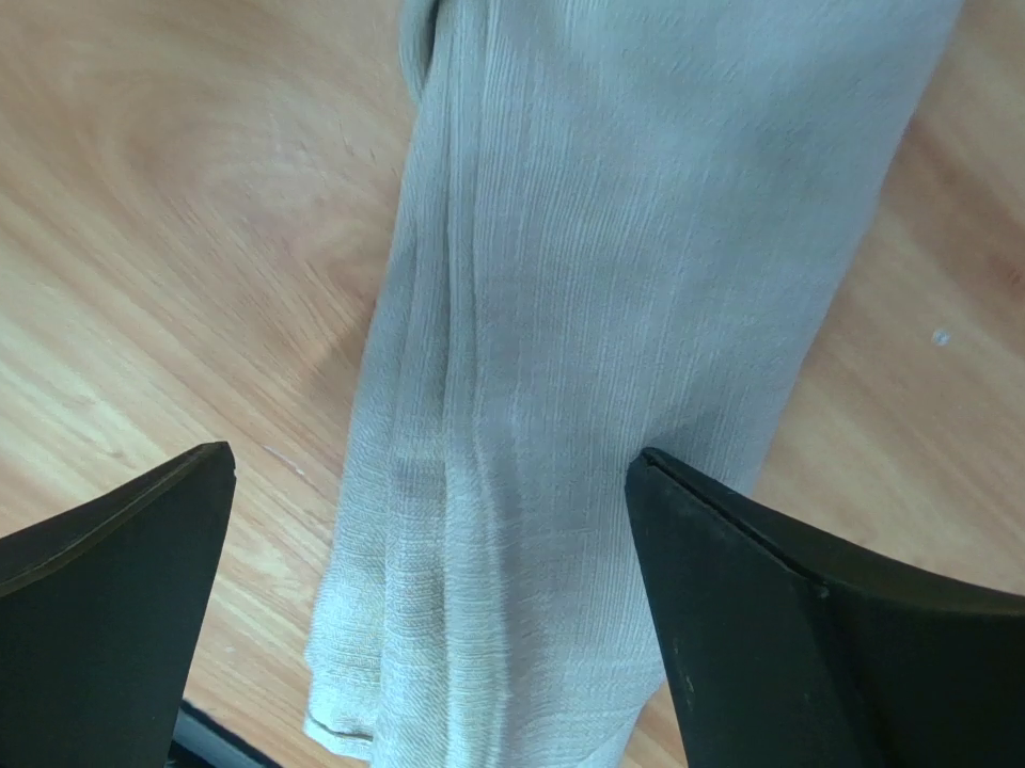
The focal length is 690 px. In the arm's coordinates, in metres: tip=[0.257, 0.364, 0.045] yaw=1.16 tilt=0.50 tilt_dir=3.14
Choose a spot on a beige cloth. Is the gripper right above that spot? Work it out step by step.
Beige cloth: pixel (657, 137)
Spot straight below the gripper: (429, 449)
Error right in the picture ≈ 0.041 m
Error up in the picture ≈ 0.066 m
Picture right, in the arm's axes = (cos(yaw), sin(yaw)) = (cos(1.16), sin(1.16)) = (0.399, 0.917)
Picture up, in the arm's axes = (-sin(yaw), cos(yaw)) = (-0.917, 0.399)
Move = error right × picture right + error up × picture up = 0.041 × (0.399, 0.917) + 0.066 × (-0.917, 0.399) = (-0.044, 0.064) m
Target = tip + move = (0.257, 0.364) + (-0.044, 0.064) = (0.213, 0.428) m
Distance to move = √((-0.044)² + 0.064²) = 0.078 m
Lined up (within 0.02 m)? 0.078 ≥ 0.02, so no
